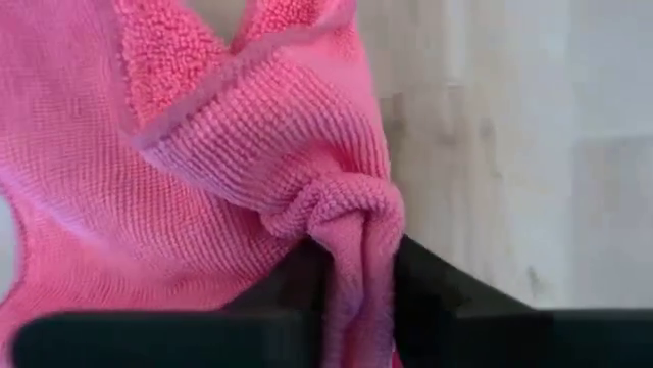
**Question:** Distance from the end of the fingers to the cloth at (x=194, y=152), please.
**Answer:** 5.8cm

